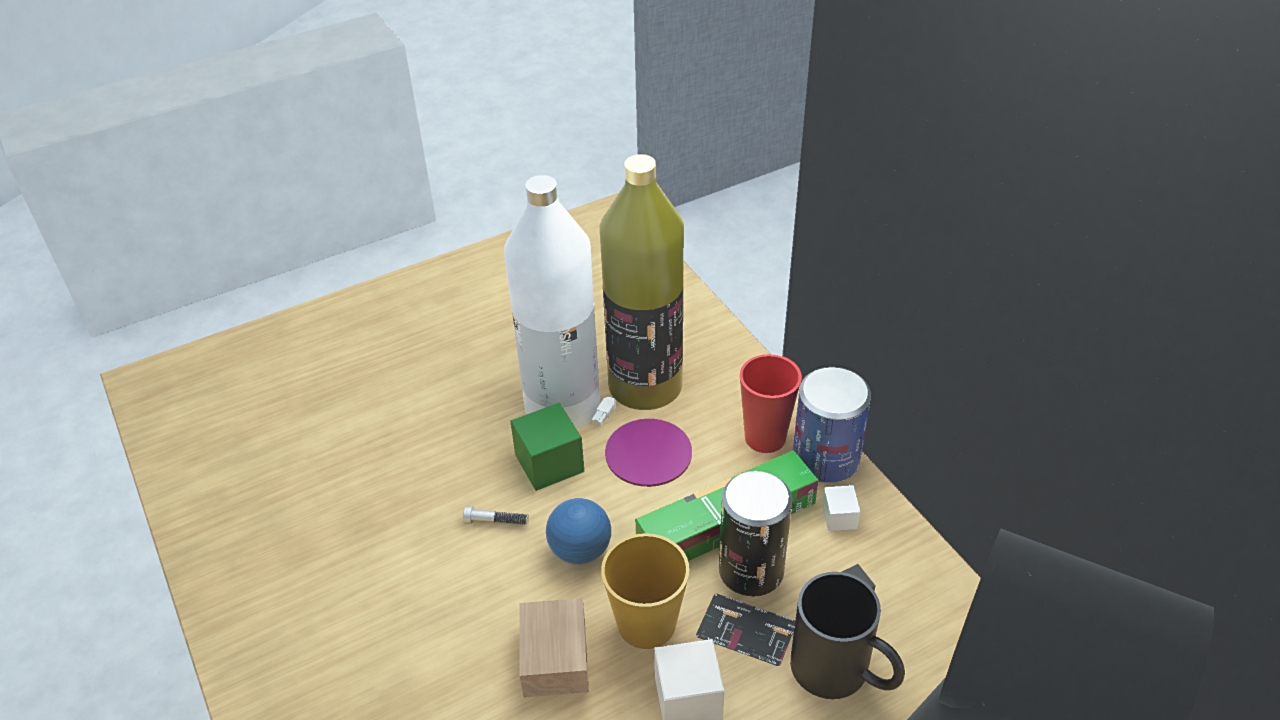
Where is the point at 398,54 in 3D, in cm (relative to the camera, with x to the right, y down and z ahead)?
(-57.2, -72.3, 273.8)

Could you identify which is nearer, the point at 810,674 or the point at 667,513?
the point at 810,674

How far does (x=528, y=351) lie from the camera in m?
1.236

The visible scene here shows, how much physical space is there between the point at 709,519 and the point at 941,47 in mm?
669

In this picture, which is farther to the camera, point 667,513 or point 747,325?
point 747,325

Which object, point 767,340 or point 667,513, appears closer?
point 667,513

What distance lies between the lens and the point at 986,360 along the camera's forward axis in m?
1.565

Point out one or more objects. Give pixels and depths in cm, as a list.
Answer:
- bottle (643, 291): 120.7 cm
- block (553, 647): 106.9 cm

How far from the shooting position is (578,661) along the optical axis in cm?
105.8

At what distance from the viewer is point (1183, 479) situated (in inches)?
51.90

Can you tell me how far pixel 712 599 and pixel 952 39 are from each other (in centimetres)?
73.7

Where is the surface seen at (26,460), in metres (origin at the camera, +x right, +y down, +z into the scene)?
(-1.337, 0.219, 2.520)

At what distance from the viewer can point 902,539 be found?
47.08 inches

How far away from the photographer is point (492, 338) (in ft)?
4.677

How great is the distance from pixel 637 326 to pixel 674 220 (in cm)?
12.8

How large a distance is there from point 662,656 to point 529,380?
363 millimetres

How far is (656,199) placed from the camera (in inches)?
45.75

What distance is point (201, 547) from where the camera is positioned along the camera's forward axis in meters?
1.207
